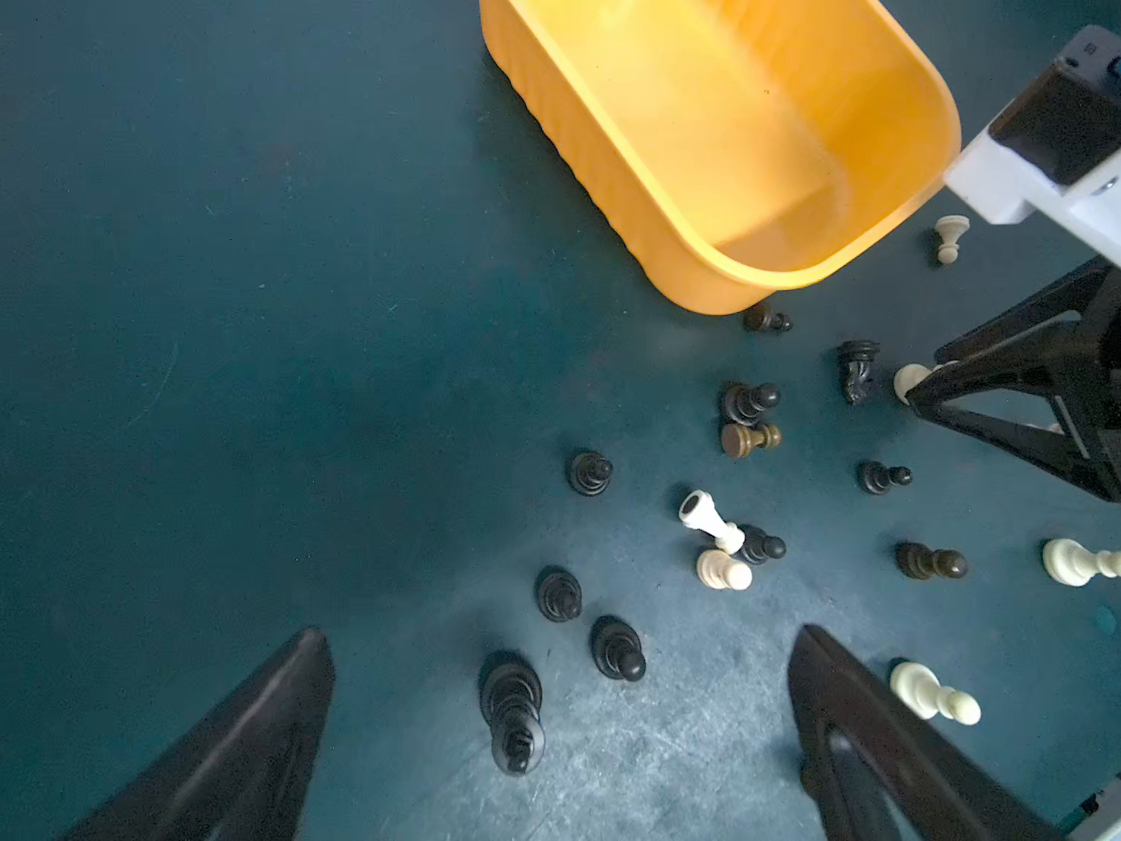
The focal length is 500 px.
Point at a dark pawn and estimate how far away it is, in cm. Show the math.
Pixel: (615, 642)
Edges: (607, 616), (625, 680)
Apparent size = sqrt((625 - 607)^2 + (680 - 616)^2) = 66 px
Real size ≈ 2.7 cm
Depth = focal length * real size / apparent size = 500 * 2.7 / 66 = 20.5 cm
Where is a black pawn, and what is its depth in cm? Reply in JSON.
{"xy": [590, 468], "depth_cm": 21.1}
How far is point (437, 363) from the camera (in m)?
0.237
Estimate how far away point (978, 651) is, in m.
0.236
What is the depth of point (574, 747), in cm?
20.4
